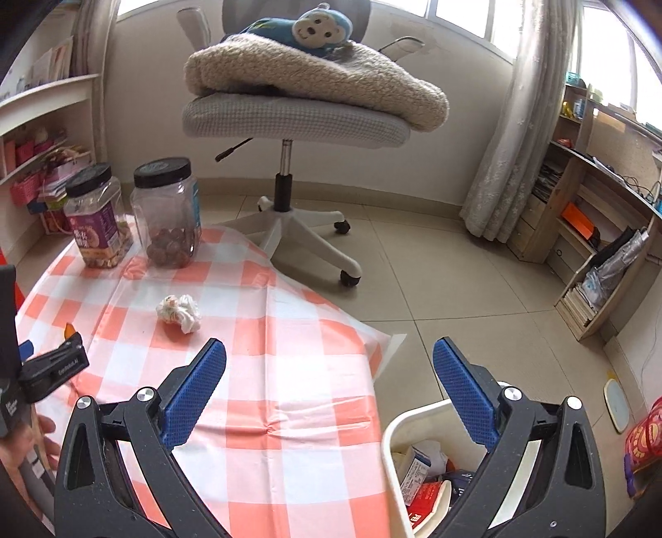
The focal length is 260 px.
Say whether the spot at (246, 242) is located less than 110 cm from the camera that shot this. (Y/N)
Y

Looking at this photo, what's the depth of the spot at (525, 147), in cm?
About 84.0 cm from the camera.

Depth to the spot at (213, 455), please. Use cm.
I'd estimate 17.5 cm.

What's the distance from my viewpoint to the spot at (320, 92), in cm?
The depth is 37.2 cm.

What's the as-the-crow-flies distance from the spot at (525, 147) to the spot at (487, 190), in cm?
Around 31.8 cm.

